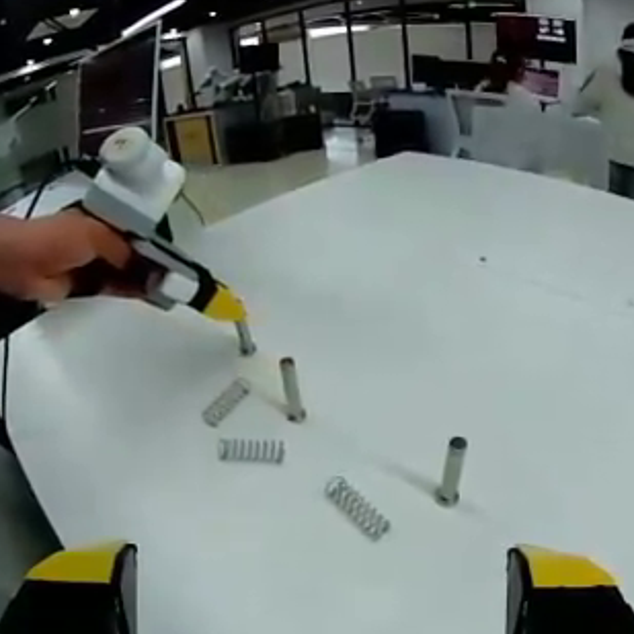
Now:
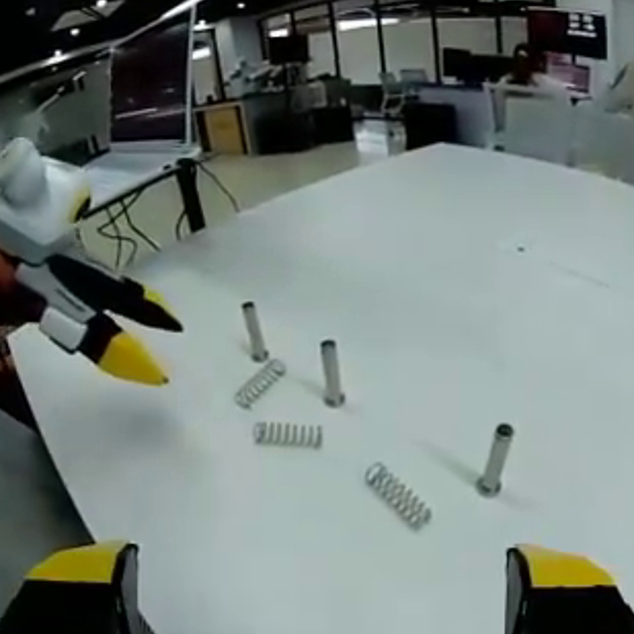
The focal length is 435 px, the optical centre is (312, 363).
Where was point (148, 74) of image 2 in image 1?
[118, 85]
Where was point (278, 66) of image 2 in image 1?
[247, 75]
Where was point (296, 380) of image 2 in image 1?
[260, 397]
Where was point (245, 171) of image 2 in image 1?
[214, 181]
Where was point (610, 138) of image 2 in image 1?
[578, 142]
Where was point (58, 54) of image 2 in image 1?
[31, 64]
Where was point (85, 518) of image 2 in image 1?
[60, 536]
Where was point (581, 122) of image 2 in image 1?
[549, 127]
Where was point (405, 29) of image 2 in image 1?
[375, 36]
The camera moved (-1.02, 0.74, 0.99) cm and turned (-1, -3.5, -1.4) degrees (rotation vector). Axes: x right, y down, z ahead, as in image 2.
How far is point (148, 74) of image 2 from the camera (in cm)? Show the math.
Match in image 1: (118, 85)
Lens distortion: too large to triangulate
Estimated depth ~ 58.4 cm
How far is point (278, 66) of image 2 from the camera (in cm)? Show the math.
Match in image 1: (247, 75)
Lens distortion: too large to triangulate
Estimated depth ~ 453.3 cm
